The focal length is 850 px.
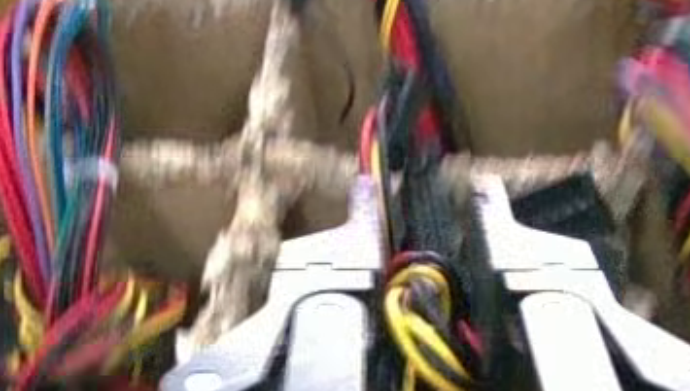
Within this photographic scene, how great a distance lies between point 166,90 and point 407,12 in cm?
9.1

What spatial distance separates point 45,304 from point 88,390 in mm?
24

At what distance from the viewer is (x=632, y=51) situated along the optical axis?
0.256 meters

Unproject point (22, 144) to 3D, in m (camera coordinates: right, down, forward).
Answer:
(-0.079, -0.012, 0.209)

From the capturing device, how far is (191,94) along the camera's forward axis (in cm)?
29.9

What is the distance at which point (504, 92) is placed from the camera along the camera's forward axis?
0.278 m

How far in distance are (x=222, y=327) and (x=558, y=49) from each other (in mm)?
149

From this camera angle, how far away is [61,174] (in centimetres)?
21.6

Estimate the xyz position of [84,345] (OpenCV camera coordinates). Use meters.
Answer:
(-0.062, 0.036, 0.204)

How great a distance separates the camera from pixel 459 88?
280 millimetres

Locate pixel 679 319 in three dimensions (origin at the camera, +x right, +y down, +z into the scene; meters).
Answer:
(0.075, 0.028, 0.187)

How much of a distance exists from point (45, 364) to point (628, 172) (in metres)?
0.141

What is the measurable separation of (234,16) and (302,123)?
0.047 metres

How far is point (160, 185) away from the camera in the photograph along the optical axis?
227 mm

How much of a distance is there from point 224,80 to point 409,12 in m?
0.070

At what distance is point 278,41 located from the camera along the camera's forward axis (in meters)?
0.260

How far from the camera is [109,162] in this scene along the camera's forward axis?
224 millimetres

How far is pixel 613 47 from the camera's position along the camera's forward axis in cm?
26.5
